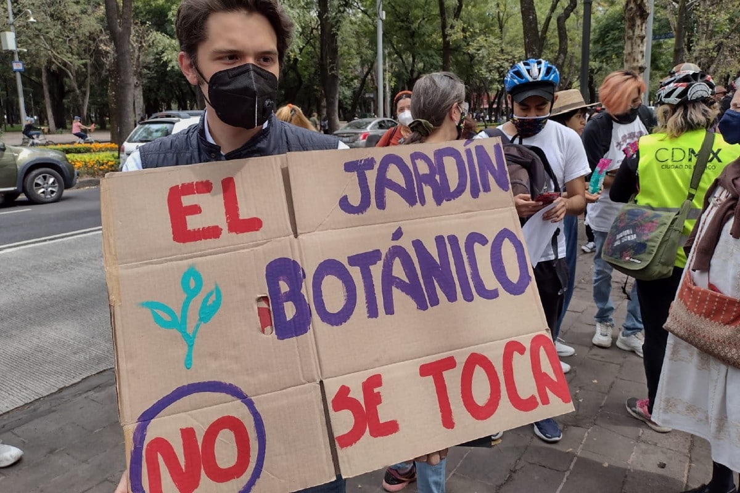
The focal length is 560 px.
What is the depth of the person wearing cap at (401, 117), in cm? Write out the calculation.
Edges: (410, 91), (389, 146)
Actual size ≈ 42.0 cm
Size in the image = √((410 − 389)² + (146 − 91)²) = 59 px
Distance from the camera = focal length × actual size / size in the image = 560 × 42.0 / 59 = 398.6 cm
